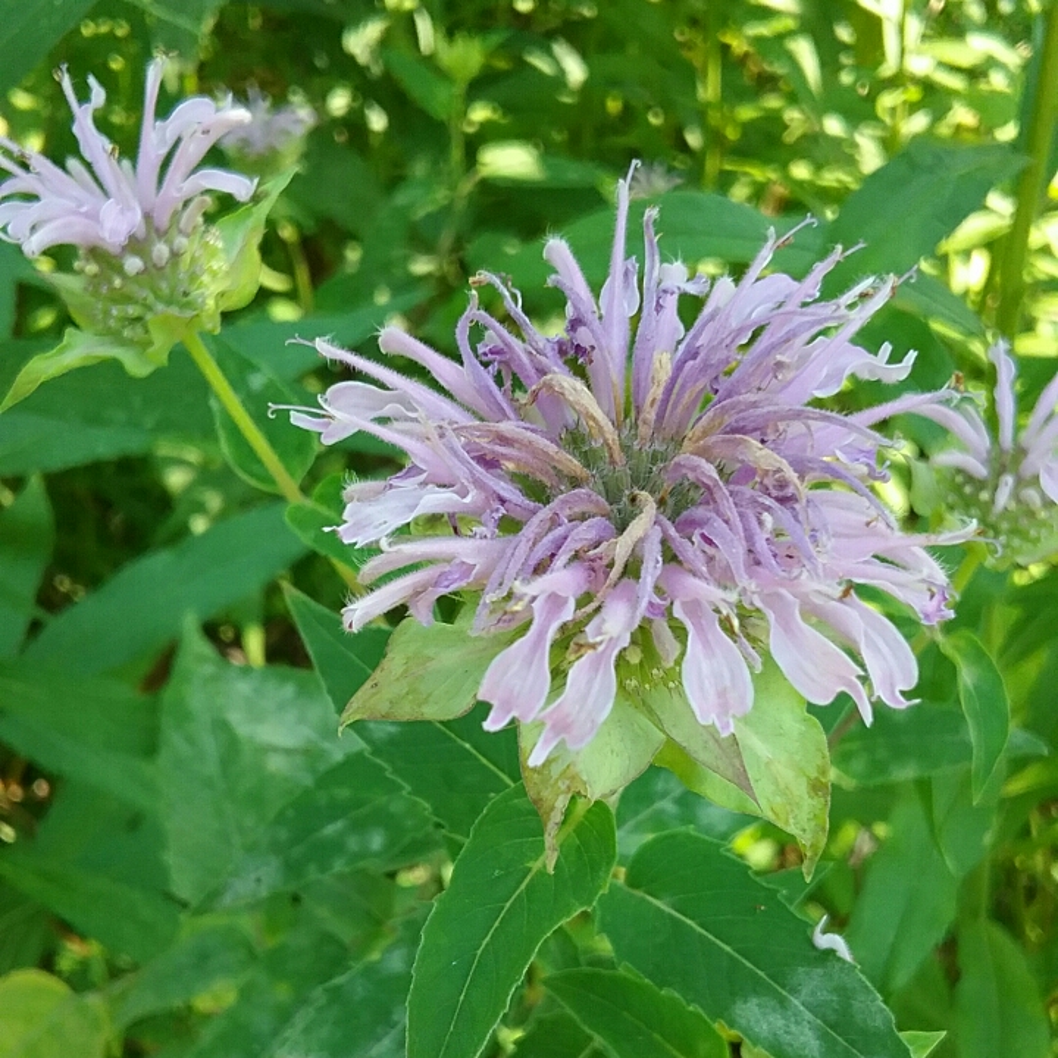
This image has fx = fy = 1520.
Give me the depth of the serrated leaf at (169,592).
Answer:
207 mm
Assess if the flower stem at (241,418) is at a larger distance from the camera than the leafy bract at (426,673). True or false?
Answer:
true
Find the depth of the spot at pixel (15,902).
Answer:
214 mm
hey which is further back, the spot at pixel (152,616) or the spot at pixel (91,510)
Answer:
the spot at pixel (91,510)
